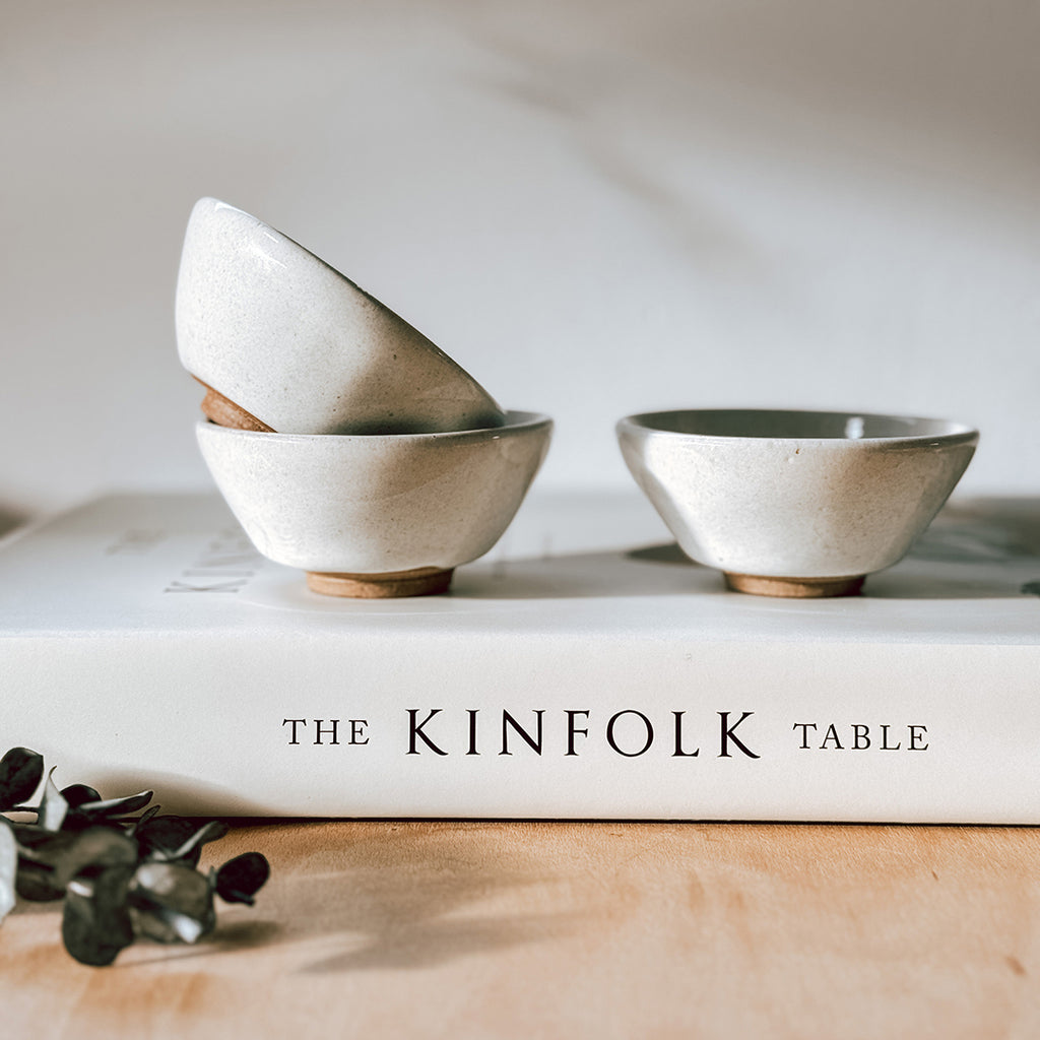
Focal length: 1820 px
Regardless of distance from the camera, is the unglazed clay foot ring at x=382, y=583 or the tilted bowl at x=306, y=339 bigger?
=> the tilted bowl
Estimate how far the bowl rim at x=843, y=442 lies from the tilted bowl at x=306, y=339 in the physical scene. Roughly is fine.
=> 0.11 m
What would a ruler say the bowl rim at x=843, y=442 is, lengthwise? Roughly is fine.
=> 0.07 m
